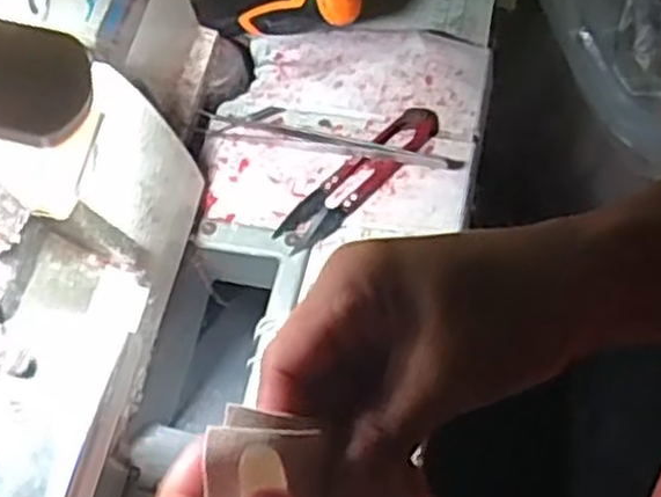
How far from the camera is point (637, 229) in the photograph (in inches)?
10.78

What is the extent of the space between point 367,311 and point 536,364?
0.054m

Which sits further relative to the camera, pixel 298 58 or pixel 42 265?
pixel 298 58

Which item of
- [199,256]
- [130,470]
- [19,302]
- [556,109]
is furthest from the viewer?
[556,109]

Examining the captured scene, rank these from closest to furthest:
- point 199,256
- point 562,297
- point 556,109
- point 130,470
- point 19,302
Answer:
point 562,297
point 19,302
point 130,470
point 199,256
point 556,109

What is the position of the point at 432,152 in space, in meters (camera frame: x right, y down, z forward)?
(0.055, -0.052, 0.464)

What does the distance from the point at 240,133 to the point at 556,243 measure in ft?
0.811

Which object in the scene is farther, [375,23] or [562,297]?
[375,23]

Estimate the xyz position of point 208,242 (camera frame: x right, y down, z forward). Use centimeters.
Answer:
(-6.3, -0.3, 45.5)

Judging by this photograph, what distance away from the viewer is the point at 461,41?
485mm

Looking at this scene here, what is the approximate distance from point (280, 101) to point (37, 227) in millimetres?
170

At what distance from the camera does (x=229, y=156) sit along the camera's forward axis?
1.537 ft

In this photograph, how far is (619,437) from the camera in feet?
1.650

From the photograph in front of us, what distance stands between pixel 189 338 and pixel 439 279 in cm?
25.0

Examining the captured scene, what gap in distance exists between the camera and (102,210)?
1.213 feet

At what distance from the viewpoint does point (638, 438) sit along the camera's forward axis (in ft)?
1.638

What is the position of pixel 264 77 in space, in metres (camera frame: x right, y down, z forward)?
(-0.037, -0.098, 0.493)

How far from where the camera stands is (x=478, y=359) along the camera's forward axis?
25.0 cm

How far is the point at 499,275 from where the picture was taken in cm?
25.6

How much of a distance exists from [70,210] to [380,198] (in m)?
0.169

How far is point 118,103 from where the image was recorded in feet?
1.223

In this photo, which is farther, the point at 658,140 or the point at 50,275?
the point at 658,140

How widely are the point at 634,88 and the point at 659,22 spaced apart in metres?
0.036
